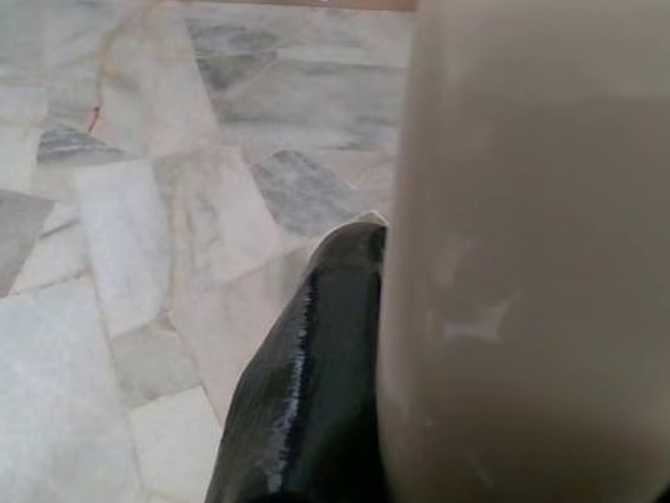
### Kindly provide the distance between the surface at [166, 370] and the surface at [83, 89]. In inches, please. Format: JSON
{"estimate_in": 25.9}

### What depth does the camera see the surface at [314, 187] at? In inches, please. Format: JSON
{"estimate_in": 44.4}

### What is the depth value of the surface at [83, 89]? In inches, please. Format: JSON
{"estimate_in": 47.8}

### Estimate the distance from the camera to the surface at [116, 399]. In inches, please. Format: JSON
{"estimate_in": 32.9}

### Looking at this photo, would you say the surface at [181, 205] is nearer to the camera than the surface at [166, 370]? Format: JSON
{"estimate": false}

### Checking: how far is the surface at [85, 309] from my camera right now? In inches, please. Format: JSON
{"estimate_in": 36.0}

### Estimate the distance that separates the surface at [263, 158] and the surface at [116, 399]. In inches, please. Format: JSON
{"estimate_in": 20.6}

